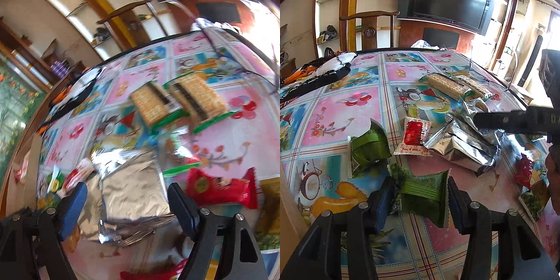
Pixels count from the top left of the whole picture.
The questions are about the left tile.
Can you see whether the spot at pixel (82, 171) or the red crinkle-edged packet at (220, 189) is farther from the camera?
the spot at pixel (82, 171)
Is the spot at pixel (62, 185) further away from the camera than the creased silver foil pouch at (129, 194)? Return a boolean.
true
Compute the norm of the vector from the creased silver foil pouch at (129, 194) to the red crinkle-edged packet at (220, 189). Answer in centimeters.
roughly 7.6 centimeters
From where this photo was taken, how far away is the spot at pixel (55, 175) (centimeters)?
roughly 17.5 centimeters
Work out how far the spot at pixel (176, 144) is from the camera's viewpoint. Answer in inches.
roughly 4.9 inches
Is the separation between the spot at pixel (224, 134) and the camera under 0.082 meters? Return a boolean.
false
